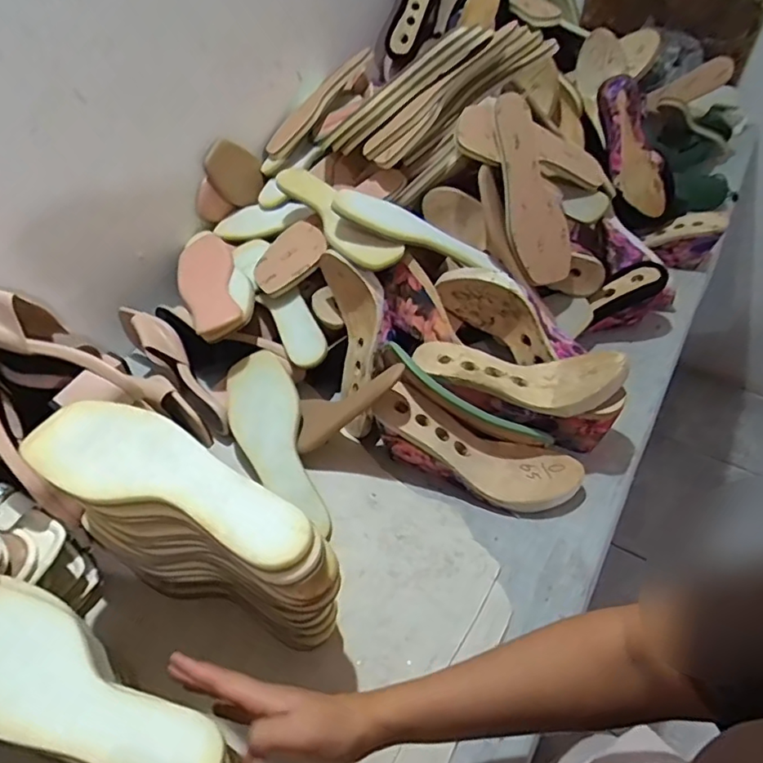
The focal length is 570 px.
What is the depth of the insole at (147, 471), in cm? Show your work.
Edges: (23, 440), (311, 545)
Actual size ≈ 22.9 cm
Size in the image = √((311 − 23)² + (545 − 440)²) = 307 px
Depth = focal length × actual size / size in the image = 570 × 22.9 / 307 = 42.5 cm
